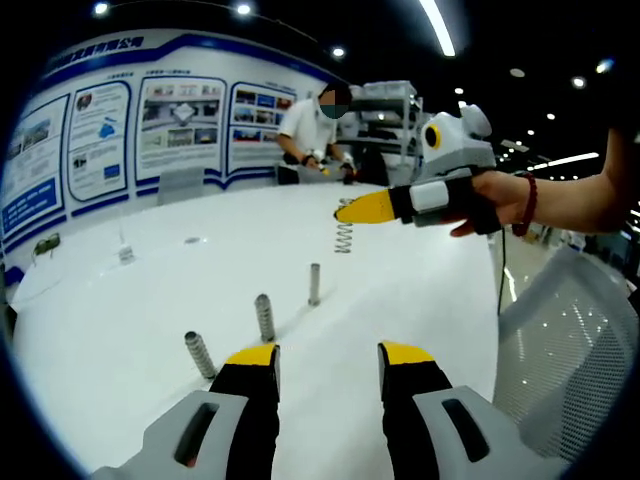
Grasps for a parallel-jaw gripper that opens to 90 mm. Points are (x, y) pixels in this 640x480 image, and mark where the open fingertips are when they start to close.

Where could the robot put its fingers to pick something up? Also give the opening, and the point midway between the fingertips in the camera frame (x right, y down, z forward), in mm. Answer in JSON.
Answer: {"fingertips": [[181, 361], [225, 355]], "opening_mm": 43, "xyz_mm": [-106, 99, 142]}

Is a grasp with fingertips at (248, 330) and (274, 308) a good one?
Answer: Yes

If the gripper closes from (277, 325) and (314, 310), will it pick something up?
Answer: No

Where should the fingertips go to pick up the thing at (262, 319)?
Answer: [[246, 325], [282, 314]]

